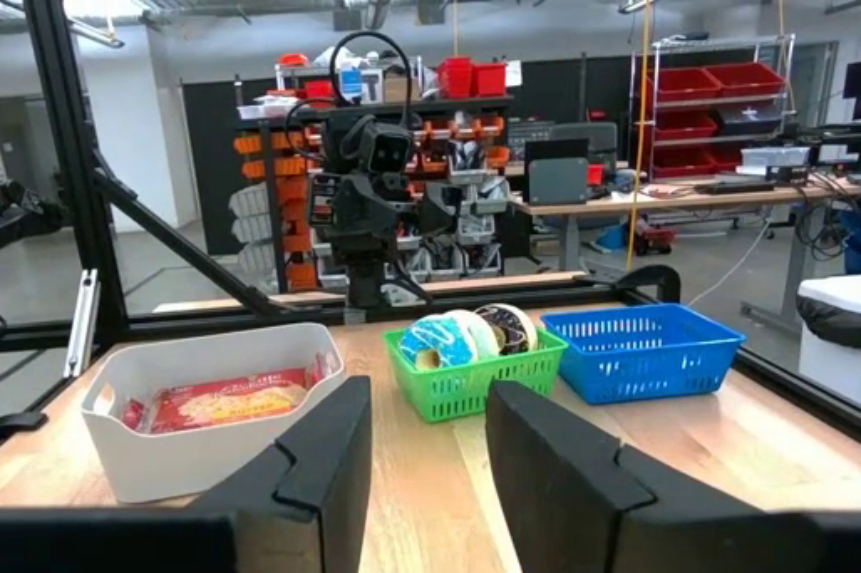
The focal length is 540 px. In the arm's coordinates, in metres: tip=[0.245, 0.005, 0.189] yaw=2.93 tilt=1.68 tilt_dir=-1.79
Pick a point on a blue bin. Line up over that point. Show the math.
Blue bin: pixel (649, 351)
Where the gripper would land: below the image
Gap right in the image ≈ 0.218 m
Gap up in the image ≈ 0.346 m
Image right, in the arm's axes = (cos(yaw), sin(yaw)) = (cos(2.93), sin(2.93)) = (-0.978, 0.210)
Image up, in the arm's axes = (-sin(yaw), cos(yaw)) = (-0.210, -0.978)
Move = gap right · image right + gap up · image up = 0.218 · (-0.978, 0.210) + 0.346 · (-0.210, -0.978) = (-0.286, -0.293) m
New position = tip + move = (0.245, 0.005) + (-0.286, -0.293) = (-0.041, -0.288) m
Distance to move = √((-0.286)² + (-0.293)²) = 0.409 m
Lined up before moving (within 0.02 m)? 0.409 ≥ 0.02, so no
